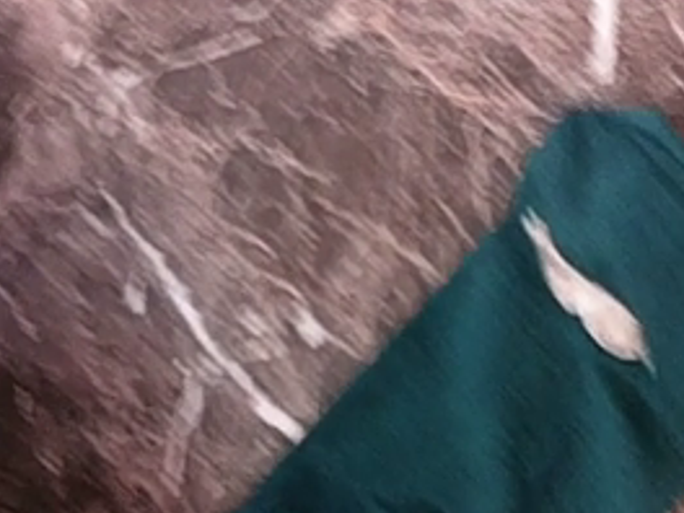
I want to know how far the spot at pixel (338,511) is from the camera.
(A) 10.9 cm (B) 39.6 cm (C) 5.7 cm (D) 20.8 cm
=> D
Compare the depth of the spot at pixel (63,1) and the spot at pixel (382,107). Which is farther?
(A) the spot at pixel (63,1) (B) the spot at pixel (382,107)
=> A
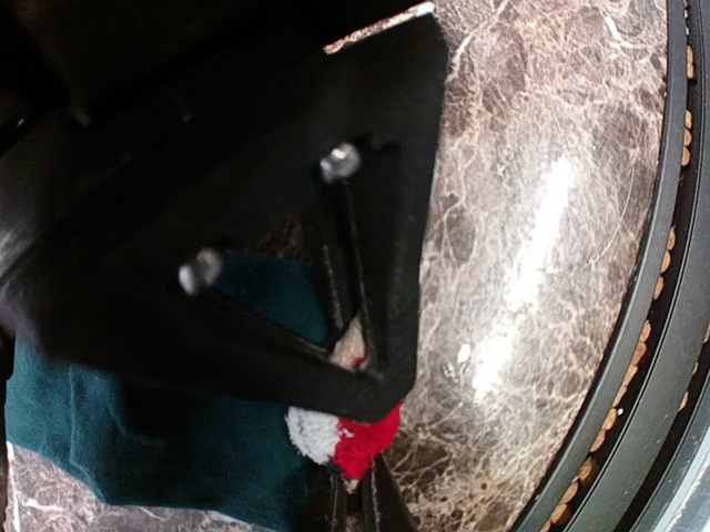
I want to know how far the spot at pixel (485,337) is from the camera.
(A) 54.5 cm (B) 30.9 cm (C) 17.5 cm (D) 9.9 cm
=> D
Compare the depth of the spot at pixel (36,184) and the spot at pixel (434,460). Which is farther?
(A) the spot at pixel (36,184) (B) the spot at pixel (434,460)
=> B
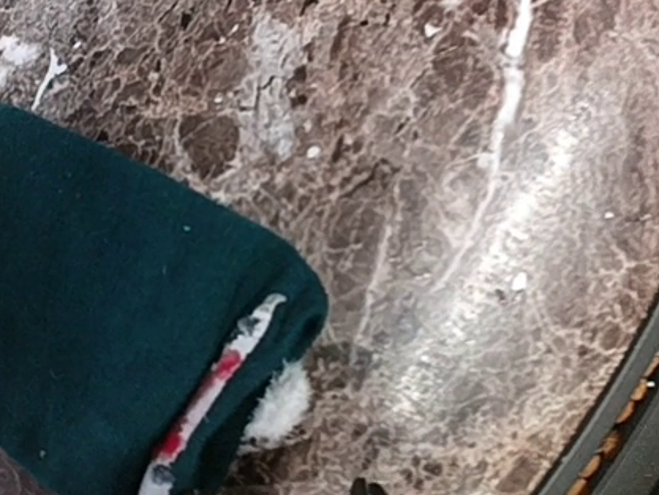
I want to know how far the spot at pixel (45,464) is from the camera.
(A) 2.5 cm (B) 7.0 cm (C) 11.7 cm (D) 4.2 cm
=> C
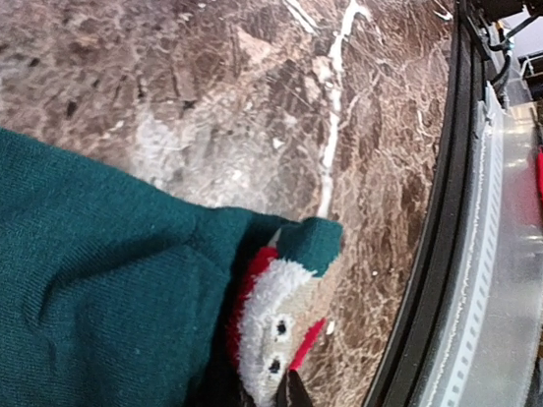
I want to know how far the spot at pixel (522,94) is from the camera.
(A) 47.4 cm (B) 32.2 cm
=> A
